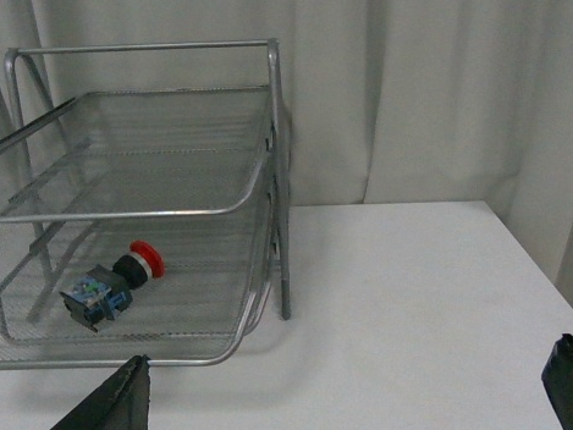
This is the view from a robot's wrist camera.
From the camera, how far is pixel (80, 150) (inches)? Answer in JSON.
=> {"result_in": 27}
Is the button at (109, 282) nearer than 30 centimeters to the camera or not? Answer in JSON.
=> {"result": false}
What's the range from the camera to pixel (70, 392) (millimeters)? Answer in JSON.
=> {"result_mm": 442}
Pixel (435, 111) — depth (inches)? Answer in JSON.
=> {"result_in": 27}
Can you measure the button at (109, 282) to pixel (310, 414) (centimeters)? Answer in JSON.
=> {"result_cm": 20}
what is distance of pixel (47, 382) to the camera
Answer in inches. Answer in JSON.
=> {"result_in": 18}
